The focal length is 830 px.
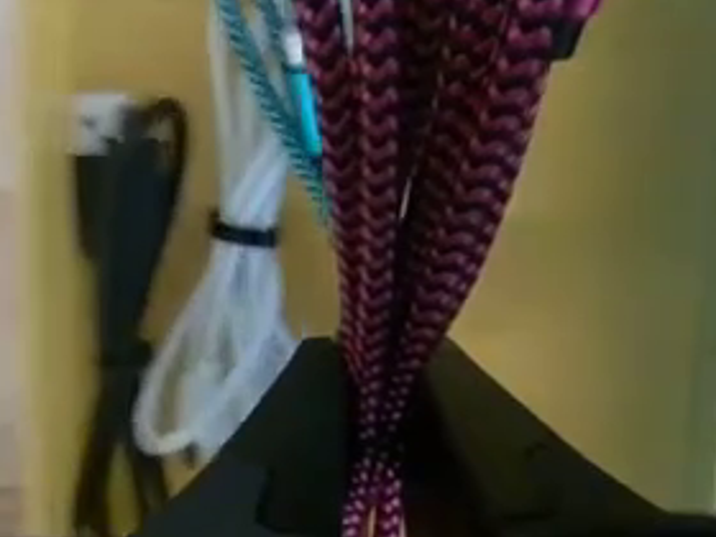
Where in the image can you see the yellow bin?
[645, 254]

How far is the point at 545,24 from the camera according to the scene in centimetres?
6.8

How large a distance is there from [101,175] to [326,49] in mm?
113

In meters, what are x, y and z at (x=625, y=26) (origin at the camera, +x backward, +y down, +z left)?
(-0.204, -0.058, -0.064)

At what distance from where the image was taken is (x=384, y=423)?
3.58 inches

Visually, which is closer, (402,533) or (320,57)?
(320,57)

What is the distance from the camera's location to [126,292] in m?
0.179

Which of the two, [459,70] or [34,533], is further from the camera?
[34,533]

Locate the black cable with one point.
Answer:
[111,303]

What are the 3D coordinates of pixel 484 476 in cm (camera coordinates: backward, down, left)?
(-7.0, 1.7, -1.0)

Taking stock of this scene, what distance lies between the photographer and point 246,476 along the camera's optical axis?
0.069 m

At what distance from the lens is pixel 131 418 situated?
0.185 metres

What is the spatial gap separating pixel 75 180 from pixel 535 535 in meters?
0.140

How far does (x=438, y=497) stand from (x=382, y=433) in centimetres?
1.5

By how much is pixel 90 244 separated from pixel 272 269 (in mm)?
40

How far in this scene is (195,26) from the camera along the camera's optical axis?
17.6 centimetres

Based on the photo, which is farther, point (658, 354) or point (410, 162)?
point (658, 354)

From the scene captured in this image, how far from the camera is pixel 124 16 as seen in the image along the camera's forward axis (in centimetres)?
17.1

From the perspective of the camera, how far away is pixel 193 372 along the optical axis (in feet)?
0.611

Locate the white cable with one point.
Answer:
(213, 318)
